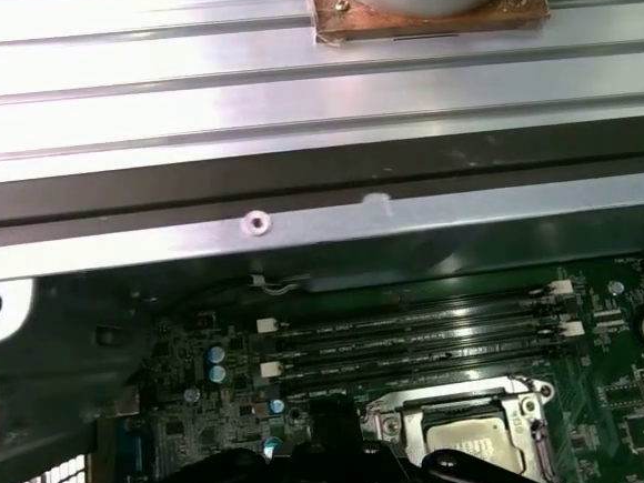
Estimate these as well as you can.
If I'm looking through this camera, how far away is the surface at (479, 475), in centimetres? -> 10.2cm.
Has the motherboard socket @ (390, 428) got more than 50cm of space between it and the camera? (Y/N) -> N.
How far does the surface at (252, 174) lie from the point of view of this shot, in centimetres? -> 8.4cm.
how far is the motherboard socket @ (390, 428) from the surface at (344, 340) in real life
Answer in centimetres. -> 4.6cm.
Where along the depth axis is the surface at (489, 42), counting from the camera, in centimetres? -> 29.7cm.
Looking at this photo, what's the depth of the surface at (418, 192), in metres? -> 0.086m.
